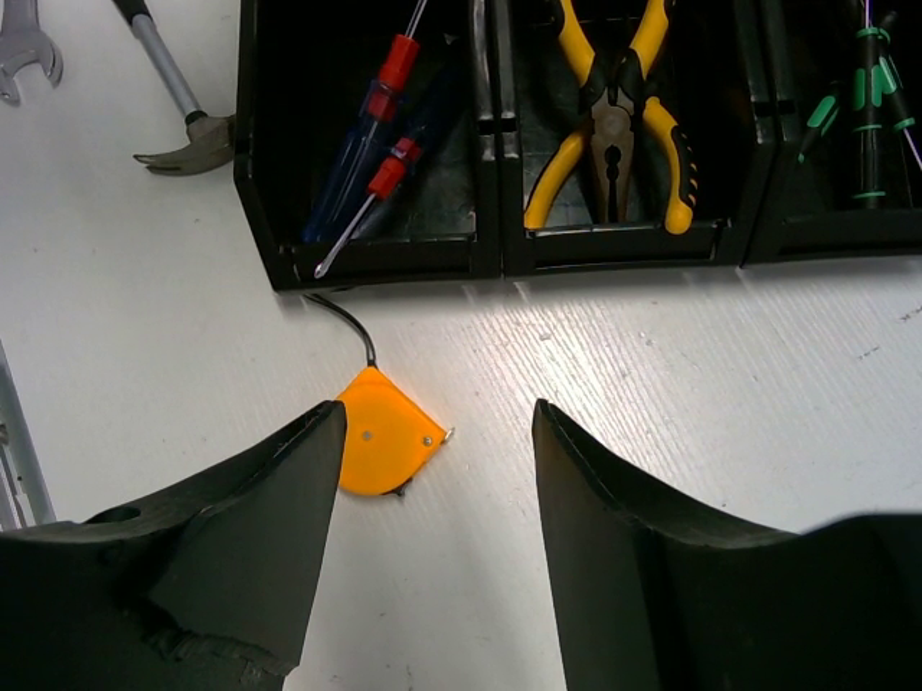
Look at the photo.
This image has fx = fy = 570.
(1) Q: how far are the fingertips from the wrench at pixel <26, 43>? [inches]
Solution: 16.5in away.
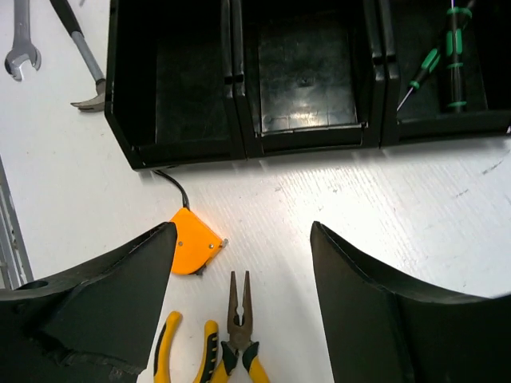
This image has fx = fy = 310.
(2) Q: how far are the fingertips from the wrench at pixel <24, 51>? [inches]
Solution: 17.6in away.
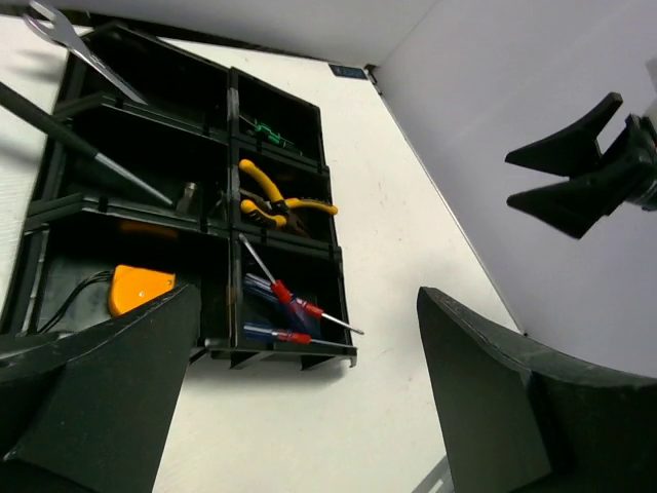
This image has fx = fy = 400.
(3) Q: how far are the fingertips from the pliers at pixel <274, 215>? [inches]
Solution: 13.8in away.
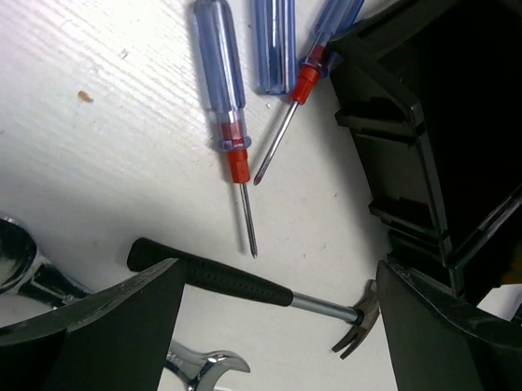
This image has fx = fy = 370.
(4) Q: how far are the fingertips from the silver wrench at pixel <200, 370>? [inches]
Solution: 6.5in away.
